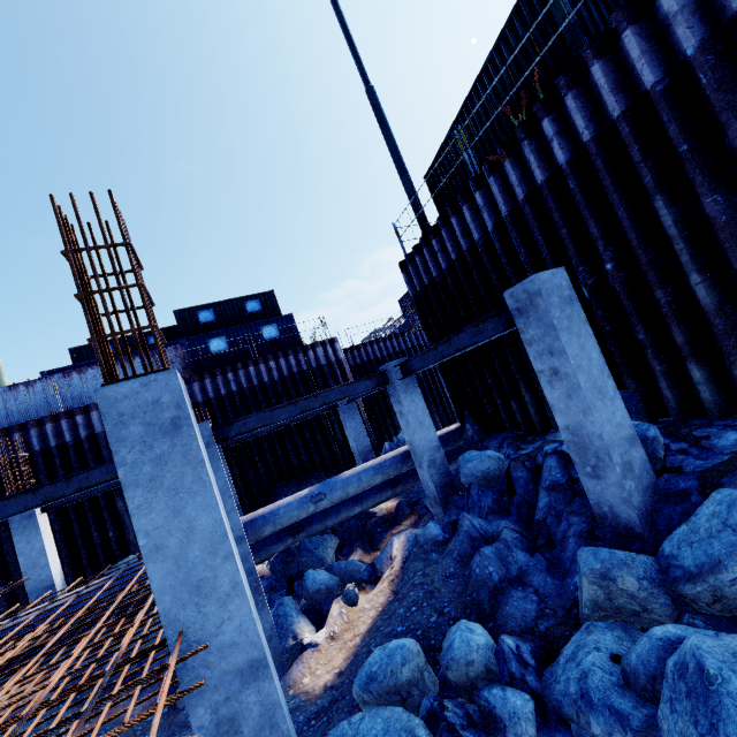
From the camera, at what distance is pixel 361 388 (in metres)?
9.36

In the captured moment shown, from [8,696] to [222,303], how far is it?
21.0m

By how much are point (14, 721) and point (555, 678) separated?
448cm

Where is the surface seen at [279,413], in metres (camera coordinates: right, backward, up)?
(-2.07, -8.53, -1.05)

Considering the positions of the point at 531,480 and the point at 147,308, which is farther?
the point at 531,480

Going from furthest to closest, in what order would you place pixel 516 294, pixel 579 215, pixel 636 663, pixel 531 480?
pixel 531 480 > pixel 579 215 > pixel 516 294 > pixel 636 663

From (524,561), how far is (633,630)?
193 cm

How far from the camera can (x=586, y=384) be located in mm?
4789

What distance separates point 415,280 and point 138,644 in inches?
406

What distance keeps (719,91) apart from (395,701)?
27.0 feet

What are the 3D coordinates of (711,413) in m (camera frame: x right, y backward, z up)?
(5.27, -5.66, -0.70)

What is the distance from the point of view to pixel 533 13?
24.0 feet

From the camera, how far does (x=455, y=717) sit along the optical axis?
3.59m

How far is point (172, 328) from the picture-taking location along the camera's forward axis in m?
23.9

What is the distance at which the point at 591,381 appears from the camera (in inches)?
190

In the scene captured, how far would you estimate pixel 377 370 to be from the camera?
24375mm

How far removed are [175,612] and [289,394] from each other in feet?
51.0

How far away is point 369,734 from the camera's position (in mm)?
3561

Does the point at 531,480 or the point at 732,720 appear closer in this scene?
the point at 732,720

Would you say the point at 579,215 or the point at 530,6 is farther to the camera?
the point at 530,6

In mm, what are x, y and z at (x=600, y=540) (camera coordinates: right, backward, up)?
(3104, -4930, -2303)

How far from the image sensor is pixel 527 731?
336cm

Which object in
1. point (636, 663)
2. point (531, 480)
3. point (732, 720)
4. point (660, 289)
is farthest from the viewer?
point (531, 480)
